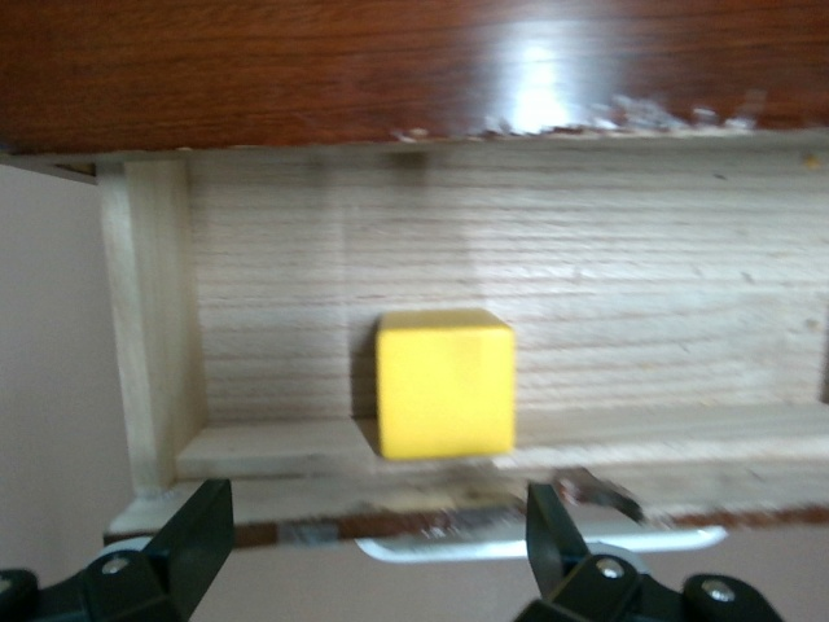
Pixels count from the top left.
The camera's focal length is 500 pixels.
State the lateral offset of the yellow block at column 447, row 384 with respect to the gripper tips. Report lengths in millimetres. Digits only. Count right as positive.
22
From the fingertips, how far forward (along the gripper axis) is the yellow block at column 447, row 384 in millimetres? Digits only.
18
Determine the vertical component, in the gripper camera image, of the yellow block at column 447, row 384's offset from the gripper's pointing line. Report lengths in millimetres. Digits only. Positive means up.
33
